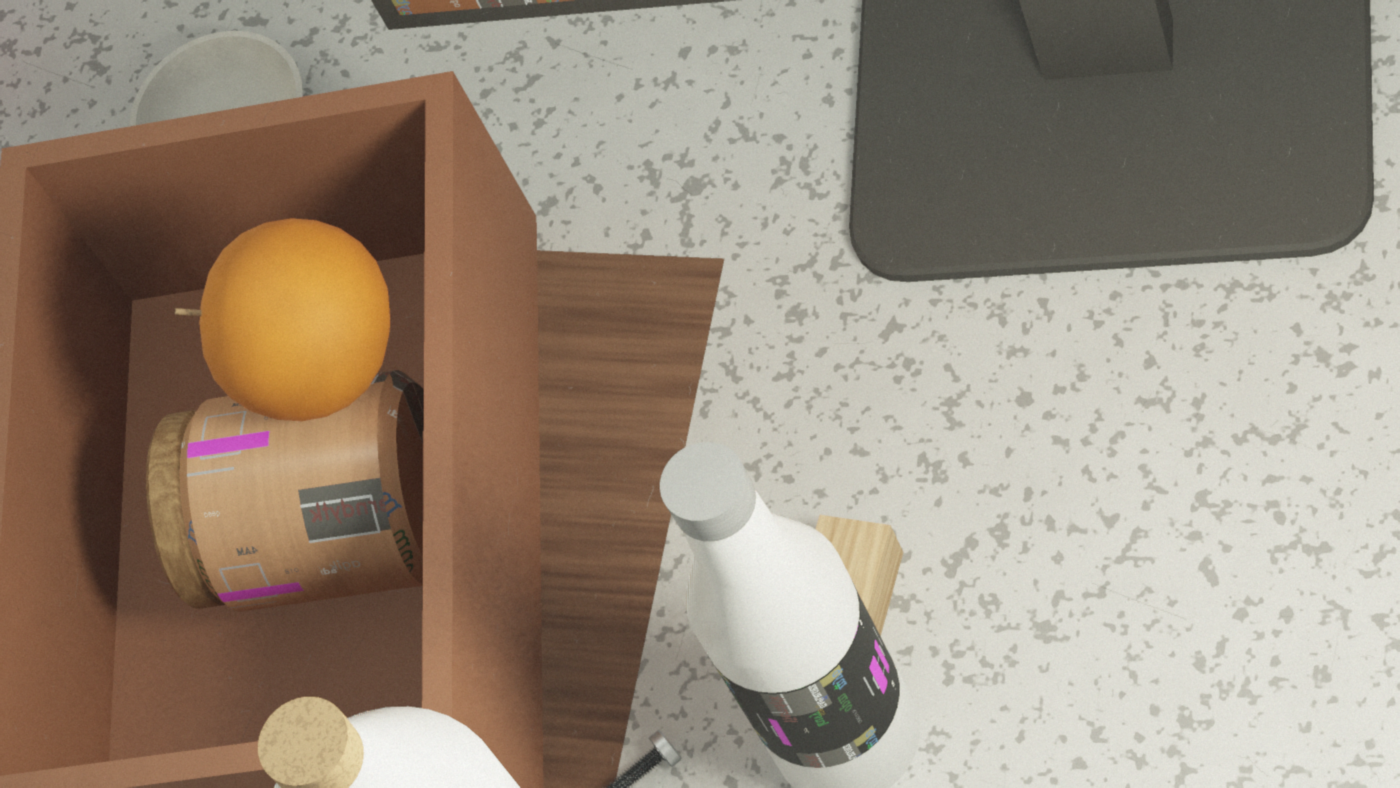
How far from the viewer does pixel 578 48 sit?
162.1cm

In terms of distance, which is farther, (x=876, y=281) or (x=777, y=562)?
(x=876, y=281)

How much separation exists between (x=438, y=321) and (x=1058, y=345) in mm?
260

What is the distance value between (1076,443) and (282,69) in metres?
0.420

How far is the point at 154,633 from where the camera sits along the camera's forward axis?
1.531 metres

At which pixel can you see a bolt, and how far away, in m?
[648,761], 1.437 m

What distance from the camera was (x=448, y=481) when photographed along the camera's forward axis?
4.564 feet

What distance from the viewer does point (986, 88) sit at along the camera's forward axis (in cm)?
154.4

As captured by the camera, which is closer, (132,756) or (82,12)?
(132,756)

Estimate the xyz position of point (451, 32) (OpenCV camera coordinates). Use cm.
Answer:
(-11.3, -16.5, 164.3)

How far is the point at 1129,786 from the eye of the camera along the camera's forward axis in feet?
4.568

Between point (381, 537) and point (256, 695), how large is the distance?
0.108 metres

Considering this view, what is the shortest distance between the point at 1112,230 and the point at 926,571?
16.6 centimetres

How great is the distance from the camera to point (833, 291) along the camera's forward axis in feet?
5.015

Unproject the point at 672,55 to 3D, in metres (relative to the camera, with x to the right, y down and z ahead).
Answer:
(-0.012, -0.151, 1.606)

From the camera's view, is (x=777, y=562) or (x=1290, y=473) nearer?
(x=777, y=562)

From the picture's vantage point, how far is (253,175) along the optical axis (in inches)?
60.06

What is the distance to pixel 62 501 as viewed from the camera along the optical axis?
150.0cm

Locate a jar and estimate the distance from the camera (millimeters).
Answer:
(290, 500), 1446 millimeters
